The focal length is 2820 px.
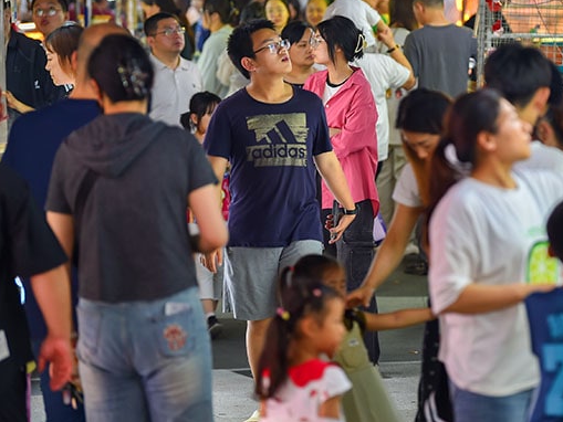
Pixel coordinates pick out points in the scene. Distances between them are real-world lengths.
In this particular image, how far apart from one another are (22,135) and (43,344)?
3.57 feet

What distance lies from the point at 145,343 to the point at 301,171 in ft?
12.7

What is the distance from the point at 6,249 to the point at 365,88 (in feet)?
21.1

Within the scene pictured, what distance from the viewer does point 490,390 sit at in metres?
8.08

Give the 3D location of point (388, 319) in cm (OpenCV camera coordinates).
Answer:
(35, 36, 925)

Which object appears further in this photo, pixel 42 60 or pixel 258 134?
pixel 42 60

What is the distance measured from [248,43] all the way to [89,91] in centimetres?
303

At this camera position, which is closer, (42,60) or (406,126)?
(406,126)

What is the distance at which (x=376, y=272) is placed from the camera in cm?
950

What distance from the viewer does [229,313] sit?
61.7ft

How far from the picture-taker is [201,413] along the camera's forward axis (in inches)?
354

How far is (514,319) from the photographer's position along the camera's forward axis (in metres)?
8.10

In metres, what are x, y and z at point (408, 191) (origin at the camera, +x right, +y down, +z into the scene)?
(0.43, -0.07, 9.51)

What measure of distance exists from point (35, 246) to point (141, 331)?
1.37ft

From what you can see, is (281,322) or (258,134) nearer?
(281,322)

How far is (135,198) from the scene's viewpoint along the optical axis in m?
8.78

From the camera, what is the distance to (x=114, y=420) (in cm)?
893

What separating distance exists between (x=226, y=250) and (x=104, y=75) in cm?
396

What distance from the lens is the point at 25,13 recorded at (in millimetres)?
36400

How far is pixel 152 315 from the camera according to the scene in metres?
8.78

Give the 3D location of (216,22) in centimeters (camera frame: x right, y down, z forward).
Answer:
(-55, -158, 2370)

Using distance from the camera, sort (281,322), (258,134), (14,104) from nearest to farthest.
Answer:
(281,322) < (258,134) < (14,104)

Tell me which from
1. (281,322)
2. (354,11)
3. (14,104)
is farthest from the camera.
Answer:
(354,11)
